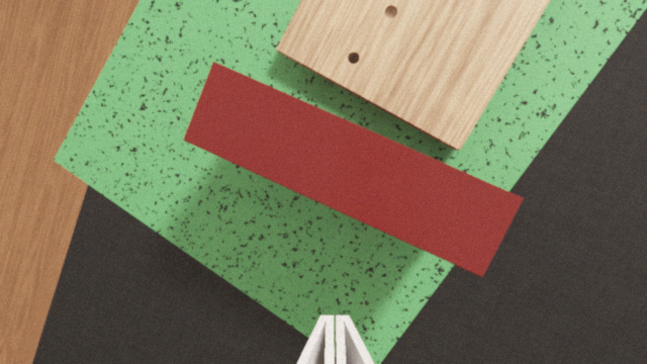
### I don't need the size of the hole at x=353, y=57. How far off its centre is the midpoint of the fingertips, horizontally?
About 5.1 inches

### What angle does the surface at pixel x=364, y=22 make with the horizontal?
About 0 deg

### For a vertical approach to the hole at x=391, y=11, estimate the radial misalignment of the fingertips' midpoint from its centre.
About 6.6 inches

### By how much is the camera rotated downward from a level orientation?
About 81 deg

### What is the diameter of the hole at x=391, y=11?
About 0.4 inches

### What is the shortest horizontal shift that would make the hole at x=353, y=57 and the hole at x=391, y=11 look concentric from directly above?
About 2.0 inches

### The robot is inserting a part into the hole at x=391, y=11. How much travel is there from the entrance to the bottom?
About 0.3 inches

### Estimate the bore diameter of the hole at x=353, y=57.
About 0.4 inches

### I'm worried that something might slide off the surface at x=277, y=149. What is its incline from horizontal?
About 0 deg

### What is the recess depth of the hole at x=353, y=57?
About 0.7 inches

